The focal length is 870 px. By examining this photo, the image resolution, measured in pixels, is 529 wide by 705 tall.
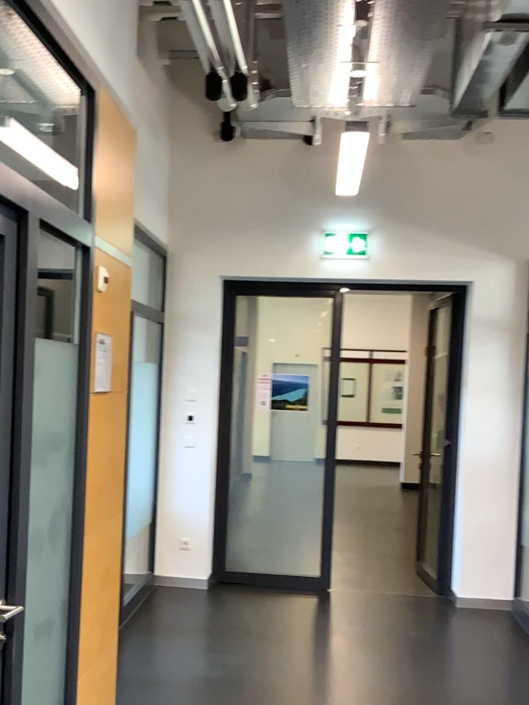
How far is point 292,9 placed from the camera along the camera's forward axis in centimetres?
384

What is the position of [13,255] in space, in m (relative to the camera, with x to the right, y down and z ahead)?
(-0.65, -0.25, 2.25)

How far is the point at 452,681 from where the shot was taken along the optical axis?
187 inches

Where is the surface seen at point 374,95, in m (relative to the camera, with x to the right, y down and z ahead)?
(0.60, -1.42, 4.94)

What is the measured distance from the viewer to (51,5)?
91.4 inches

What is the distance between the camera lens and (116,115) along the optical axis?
3.18 m

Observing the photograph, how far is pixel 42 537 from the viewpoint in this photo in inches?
103

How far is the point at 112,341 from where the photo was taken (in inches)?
123

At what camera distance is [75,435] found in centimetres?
279

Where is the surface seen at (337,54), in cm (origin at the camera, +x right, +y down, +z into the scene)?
(34, -141, 425)

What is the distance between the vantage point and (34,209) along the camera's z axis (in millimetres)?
2341

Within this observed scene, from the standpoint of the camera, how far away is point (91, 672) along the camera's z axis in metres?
2.97
